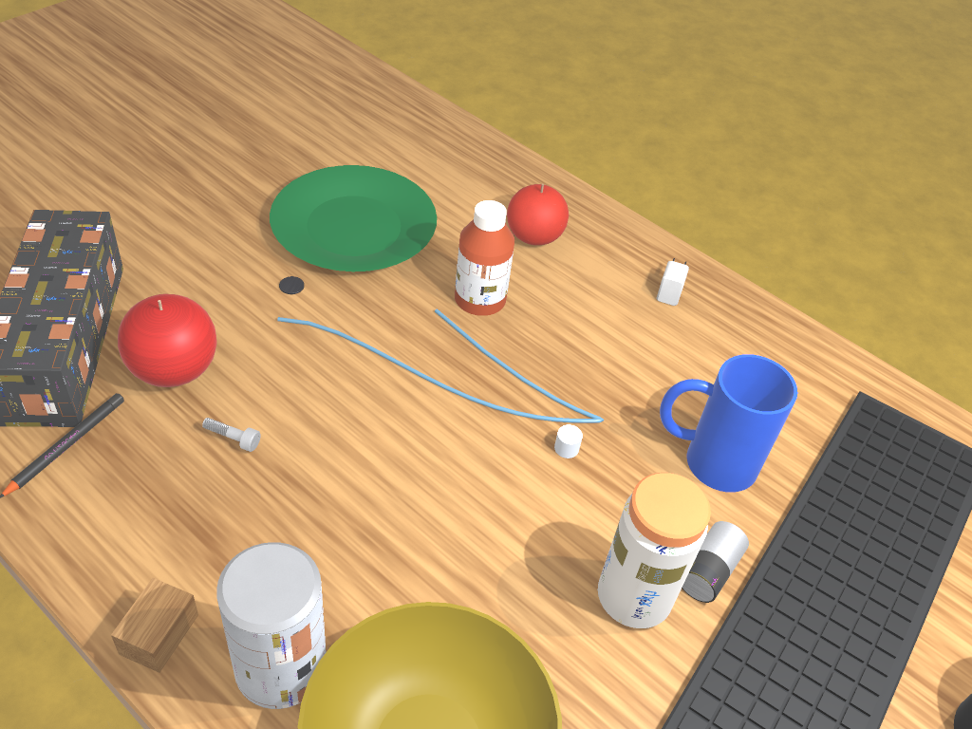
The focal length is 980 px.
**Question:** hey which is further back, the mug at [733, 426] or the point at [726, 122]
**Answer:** the point at [726, 122]

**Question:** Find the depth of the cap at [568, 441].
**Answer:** 86 cm

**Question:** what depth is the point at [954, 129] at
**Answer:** 244 cm

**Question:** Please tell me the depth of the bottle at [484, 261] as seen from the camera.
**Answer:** 93 cm

